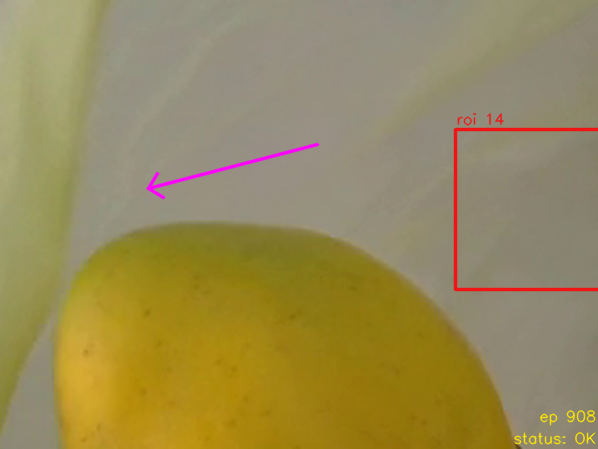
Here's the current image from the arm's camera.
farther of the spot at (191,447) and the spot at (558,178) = the spot at (558,178)
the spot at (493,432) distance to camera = 73 mm
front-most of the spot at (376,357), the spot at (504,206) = the spot at (376,357)
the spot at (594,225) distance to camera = 267 mm
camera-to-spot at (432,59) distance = 341 mm
